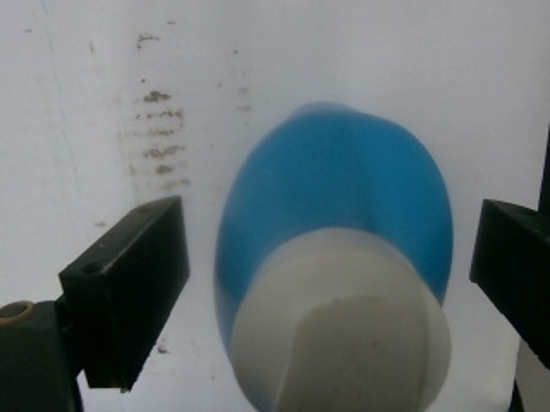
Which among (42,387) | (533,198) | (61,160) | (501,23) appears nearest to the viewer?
(42,387)

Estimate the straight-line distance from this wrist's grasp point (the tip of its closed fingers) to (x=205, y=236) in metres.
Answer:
0.155

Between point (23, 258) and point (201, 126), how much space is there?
16.3cm

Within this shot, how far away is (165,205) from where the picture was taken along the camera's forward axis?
0.099 meters

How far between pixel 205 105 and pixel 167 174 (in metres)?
0.051

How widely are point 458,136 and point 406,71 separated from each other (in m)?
0.051

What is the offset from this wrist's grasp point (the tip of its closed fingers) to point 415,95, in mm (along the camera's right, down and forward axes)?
(69, -74, 107)

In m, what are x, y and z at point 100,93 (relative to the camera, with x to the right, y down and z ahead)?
(-0.108, -0.070, 0.237)

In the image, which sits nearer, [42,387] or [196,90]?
[42,387]

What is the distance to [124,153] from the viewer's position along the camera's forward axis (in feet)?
0.804

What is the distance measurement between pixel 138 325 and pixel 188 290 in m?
0.191

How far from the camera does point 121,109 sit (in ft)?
0.781

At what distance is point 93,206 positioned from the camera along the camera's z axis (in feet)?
0.842

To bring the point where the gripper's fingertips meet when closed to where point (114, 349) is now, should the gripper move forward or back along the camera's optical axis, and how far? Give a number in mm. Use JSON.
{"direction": "back", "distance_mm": 40}

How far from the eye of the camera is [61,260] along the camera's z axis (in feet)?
0.884

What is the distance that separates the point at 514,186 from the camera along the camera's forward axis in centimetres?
22.7

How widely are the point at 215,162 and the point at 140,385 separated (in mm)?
186

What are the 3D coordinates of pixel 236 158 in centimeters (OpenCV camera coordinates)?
(-2.4, -3.0, 23.9)

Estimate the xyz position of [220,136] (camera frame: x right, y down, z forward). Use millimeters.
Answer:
(-34, -44, 236)

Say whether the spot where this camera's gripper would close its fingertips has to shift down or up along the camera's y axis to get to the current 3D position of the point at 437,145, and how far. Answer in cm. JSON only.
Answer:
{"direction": "up", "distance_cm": 4.5}

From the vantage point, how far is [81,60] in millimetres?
233

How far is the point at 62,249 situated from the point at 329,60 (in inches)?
8.67

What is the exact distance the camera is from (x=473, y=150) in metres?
0.224

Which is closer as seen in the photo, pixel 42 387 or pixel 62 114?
pixel 42 387

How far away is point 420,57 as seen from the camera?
214mm

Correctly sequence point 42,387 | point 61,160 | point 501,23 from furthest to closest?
1. point 61,160
2. point 501,23
3. point 42,387
